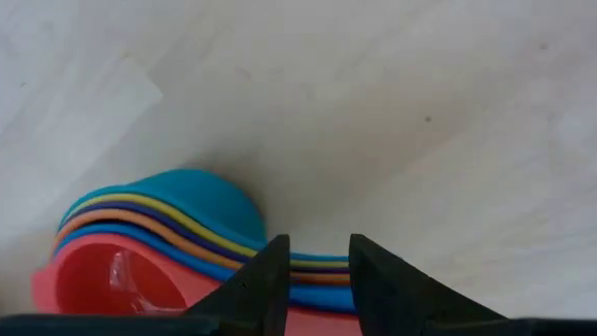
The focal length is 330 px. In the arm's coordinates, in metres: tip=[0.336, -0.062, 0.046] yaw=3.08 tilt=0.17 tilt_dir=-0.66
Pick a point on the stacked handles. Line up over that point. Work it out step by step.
Stacked handles: pixel (317, 273)
Where the gripper would land: (323, 200)
Gap right in the image: about -0.001 m
Gap up in the image: about -0.007 m
Image right, in the arm's axes = (cos(yaw), sin(yaw)) = (cos(3.08), sin(3.08)) = (-0.998, 0.062)
Image up, in the arm's axes = (-sin(yaw), cos(yaw)) = (-0.062, -0.998)
Move = gap right * image right + gap up * image up = -0.001 * (-0.998, 0.062) + (-0.007) * (-0.062, -0.998) = (0.001, 0.007) m
Target = tip + move = (0.336, -0.062) + (0.001, 0.007) = (0.337, -0.055) m
Distance to move = sqrt(0.001^2 + 0.007^2) = 0.007 m
Lined up already (within 0.02 m)? 0.007 < 0.02, so yes
